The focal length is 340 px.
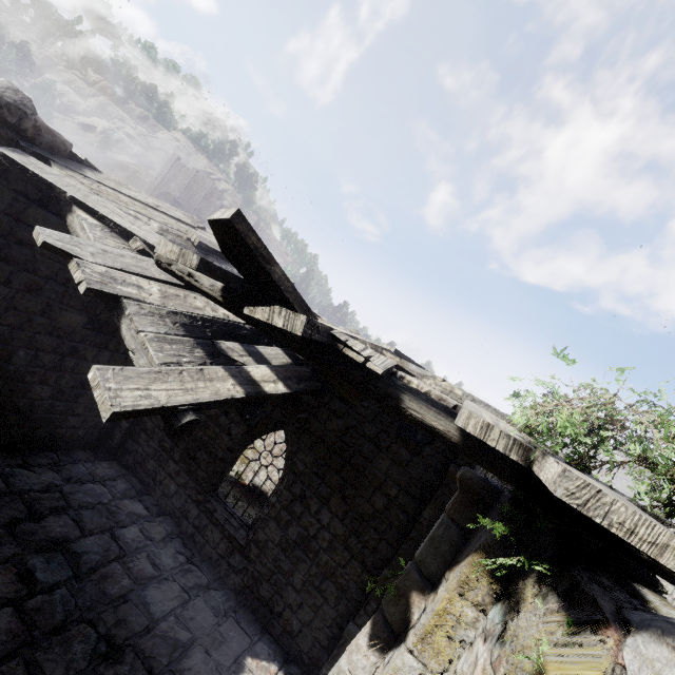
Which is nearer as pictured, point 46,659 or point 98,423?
point 46,659

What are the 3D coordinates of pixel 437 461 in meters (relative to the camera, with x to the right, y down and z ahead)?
(2.43, 3.02, 8.23)

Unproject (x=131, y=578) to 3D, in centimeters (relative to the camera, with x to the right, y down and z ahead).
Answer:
(-457, 534, 748)

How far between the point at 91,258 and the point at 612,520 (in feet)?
18.7

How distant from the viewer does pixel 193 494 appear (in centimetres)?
993

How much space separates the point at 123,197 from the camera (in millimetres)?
6715

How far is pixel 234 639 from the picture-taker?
25.3ft

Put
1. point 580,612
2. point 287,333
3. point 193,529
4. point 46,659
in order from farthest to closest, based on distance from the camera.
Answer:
point 193,529 > point 46,659 > point 287,333 > point 580,612

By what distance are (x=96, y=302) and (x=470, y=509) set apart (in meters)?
8.89

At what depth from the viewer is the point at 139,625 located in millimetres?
6715

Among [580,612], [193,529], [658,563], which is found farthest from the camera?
[193,529]

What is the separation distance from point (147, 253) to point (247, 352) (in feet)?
7.59

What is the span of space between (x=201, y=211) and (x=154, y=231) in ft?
241

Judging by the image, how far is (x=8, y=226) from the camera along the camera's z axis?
19.8 feet

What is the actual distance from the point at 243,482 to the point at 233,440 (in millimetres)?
9759

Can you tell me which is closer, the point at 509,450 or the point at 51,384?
the point at 509,450

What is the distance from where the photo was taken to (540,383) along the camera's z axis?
2617 millimetres

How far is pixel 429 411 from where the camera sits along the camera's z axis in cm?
294

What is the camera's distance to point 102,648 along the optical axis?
601 centimetres

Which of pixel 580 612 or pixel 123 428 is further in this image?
pixel 123 428

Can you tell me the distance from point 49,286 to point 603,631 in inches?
377

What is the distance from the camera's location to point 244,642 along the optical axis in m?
7.79

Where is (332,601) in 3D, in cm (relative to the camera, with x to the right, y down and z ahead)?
(-12, 644, 823)
